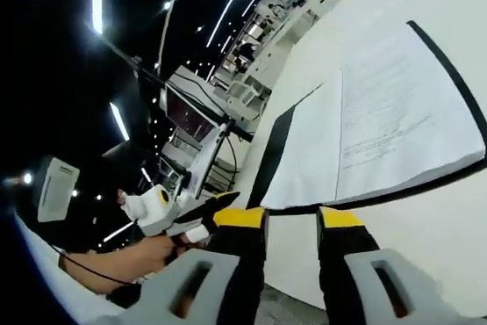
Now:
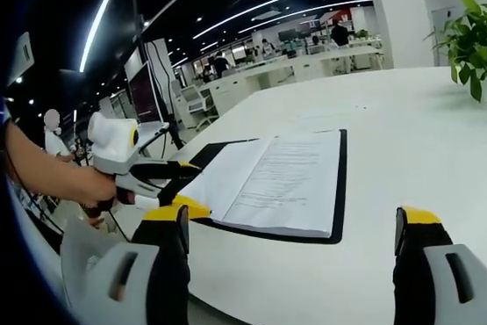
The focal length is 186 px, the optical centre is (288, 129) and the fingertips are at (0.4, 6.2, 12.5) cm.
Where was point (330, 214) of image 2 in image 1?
[471, 121]
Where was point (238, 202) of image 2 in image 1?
[344, 165]
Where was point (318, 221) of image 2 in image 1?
[465, 138]
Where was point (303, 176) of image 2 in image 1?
[407, 87]
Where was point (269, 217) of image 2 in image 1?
[397, 165]
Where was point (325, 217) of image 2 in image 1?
[468, 128]
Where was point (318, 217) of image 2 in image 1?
[462, 132]
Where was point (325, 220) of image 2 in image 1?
[471, 132]
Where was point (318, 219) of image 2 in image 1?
[462, 135]
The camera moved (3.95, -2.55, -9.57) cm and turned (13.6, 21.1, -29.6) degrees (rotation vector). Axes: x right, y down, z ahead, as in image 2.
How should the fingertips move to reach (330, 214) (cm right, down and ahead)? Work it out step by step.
Match in image 1: (471, 121)
Lens distortion: too large to triangulate
Depth by eye ≈ 24.5 cm
Right of the camera ≈ 6.1 cm
Down from the camera ≈ 12.4 cm
From the fingertips = (right, down, depth) − fingertips = (6.1, 12.4, 24.5) − (0.4, 6.2, 12.5) = (5.7, 6.2, 12.0) cm
Between the fingers? no
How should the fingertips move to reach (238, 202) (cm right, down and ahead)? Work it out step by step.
Match in image 1: (344, 165)
Lens distortion: too large to triangulate
Depth by eye ≈ 32.0 cm
Right of the camera ≈ -9.4 cm
Down from the camera ≈ 13.7 cm
From the fingertips = (right, down, depth) − fingertips = (-9.4, 13.7, 32.0) − (0.4, 6.2, 12.5) = (-9.8, 7.5, 19.5) cm
Between the fingers? no
